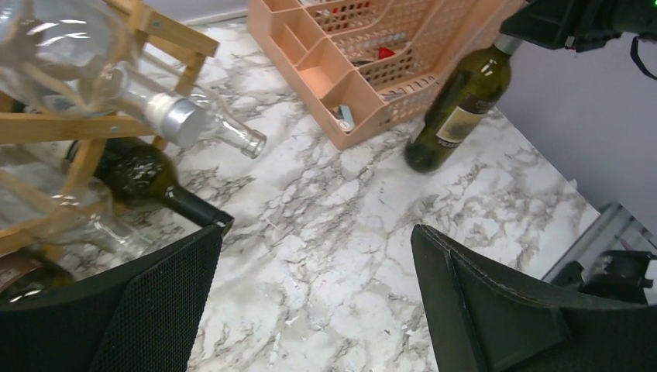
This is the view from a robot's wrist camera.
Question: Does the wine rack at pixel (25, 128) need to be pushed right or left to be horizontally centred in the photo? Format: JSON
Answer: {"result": "right"}

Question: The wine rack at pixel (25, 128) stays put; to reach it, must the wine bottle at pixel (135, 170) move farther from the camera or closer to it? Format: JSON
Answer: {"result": "closer"}

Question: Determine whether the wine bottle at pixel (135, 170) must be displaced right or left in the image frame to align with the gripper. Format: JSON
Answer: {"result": "right"}

